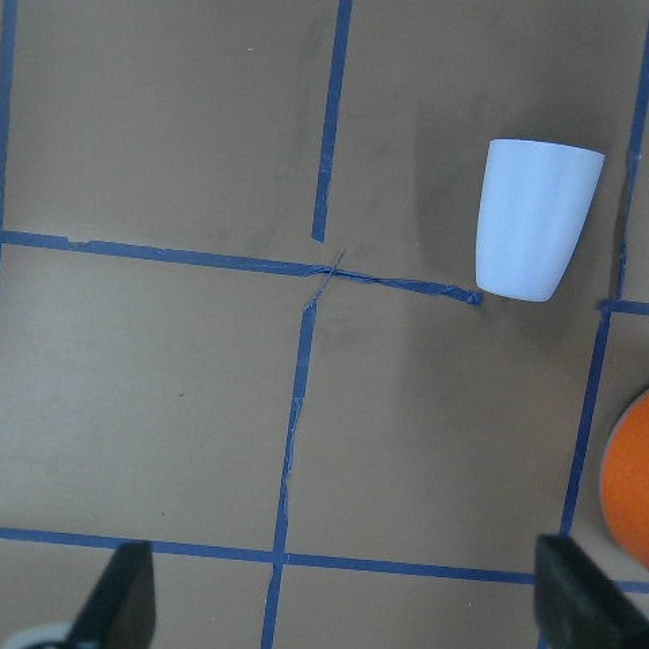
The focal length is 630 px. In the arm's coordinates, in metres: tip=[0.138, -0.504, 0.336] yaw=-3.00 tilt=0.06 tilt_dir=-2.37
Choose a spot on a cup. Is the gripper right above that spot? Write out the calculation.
Cup: pixel (538, 183)
Spot straight below the gripper: (292, 370)
Gap right in the image ~ 0.166 m
Gap up in the image ~ 0.132 m
Image right, in the arm's axes = (cos(yaw), sin(yaw)) = (cos(-3.00), sin(-3.00)) = (-0.990, -0.141)
Image up, in the arm's axes = (-sin(yaw), cos(yaw)) = (0.141, -0.990)
Move = gap right * image right + gap up * image up = 0.166 * (-0.990, -0.141) + 0.132 * (0.141, -0.990) = (-0.146, -0.154) m
Target = tip + move = (0.138, -0.504) + (-0.146, -0.154) = (-0.008, -0.658) m
Distance to move = sqrt((-0.146)**2 + (-0.154)**2) = 0.212 m
Lined up (within 0.02 m)? 0.212 >= 0.02, so no
